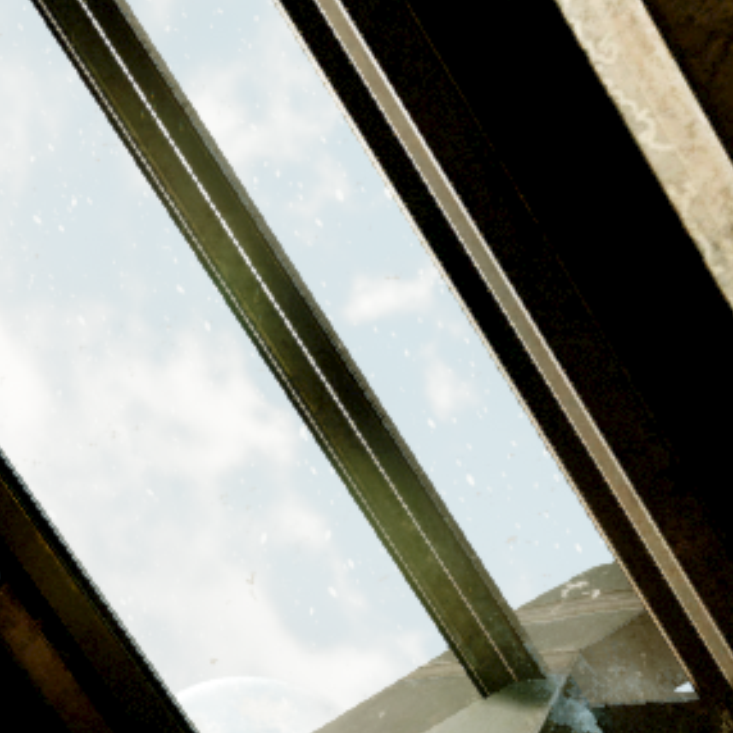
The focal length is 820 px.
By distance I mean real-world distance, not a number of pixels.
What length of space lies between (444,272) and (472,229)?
92 millimetres

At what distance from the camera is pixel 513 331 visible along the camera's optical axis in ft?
4.81

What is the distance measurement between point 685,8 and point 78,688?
1587mm

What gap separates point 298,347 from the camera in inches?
67.0

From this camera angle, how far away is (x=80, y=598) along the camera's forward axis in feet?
5.38

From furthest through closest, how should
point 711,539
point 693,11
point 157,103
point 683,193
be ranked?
point 157,103
point 711,539
point 683,193
point 693,11

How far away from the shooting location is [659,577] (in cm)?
152

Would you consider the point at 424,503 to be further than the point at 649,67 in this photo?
Yes

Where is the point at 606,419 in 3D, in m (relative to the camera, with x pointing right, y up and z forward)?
(0.38, -0.10, 1.45)

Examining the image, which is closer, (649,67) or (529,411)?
(649,67)

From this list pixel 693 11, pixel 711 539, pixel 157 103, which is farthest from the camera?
pixel 157 103

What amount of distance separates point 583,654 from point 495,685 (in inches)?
7.5

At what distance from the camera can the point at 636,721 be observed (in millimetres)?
1676

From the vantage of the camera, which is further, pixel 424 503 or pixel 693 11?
pixel 424 503

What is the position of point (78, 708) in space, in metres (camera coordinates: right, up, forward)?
(-0.63, -0.75, 1.64)

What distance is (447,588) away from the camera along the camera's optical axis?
1.76 metres

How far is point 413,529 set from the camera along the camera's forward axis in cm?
175

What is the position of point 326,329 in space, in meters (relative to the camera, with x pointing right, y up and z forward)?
(-0.09, 0.07, 1.66)

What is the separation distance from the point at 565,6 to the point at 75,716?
5.17ft

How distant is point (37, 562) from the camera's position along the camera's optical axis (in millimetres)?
1623

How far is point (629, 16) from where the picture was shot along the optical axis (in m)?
1.21

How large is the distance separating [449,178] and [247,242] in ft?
1.46

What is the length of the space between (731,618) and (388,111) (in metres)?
1.03
